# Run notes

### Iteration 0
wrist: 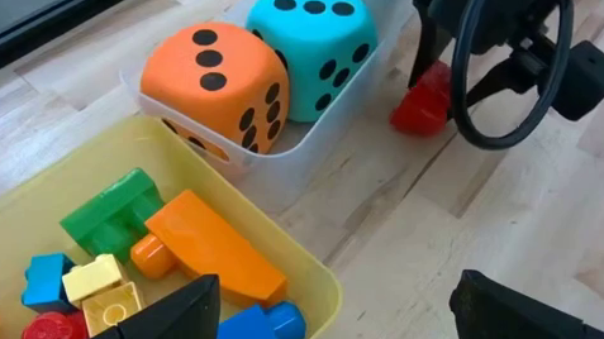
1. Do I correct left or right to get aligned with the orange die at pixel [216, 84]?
left
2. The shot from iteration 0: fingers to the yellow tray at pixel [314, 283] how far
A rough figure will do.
135 millimetres

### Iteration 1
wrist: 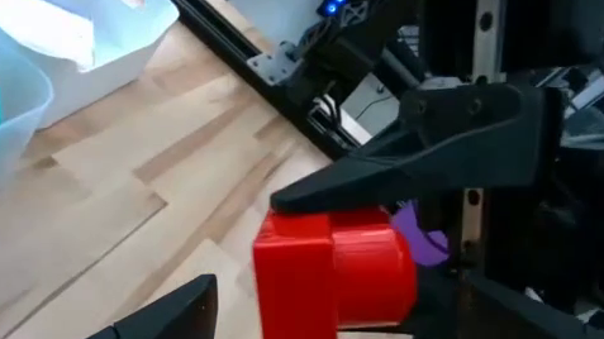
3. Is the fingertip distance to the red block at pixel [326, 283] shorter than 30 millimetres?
yes

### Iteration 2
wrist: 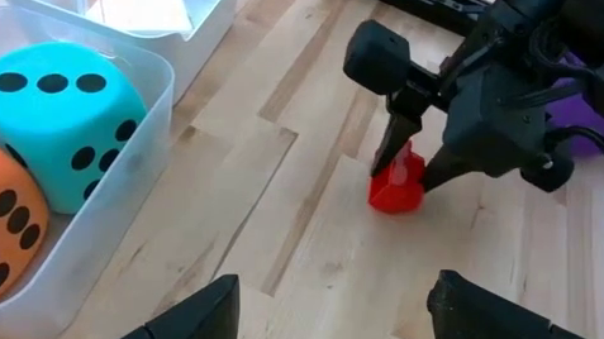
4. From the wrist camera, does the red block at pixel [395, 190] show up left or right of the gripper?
right
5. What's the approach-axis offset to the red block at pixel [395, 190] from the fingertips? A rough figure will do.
221 millimetres
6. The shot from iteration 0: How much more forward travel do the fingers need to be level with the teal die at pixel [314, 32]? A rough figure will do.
218 millimetres
